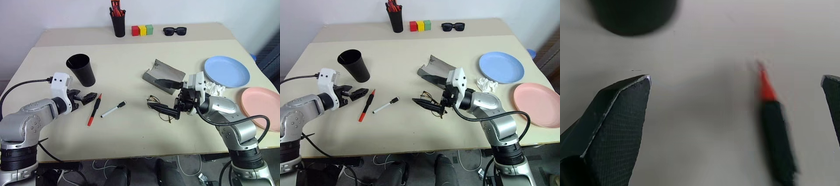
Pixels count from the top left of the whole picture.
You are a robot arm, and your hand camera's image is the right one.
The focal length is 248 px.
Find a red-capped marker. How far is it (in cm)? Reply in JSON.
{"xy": [776, 129], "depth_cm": 13.8}
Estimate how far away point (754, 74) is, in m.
0.160
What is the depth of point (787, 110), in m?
0.152
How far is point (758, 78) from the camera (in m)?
0.159
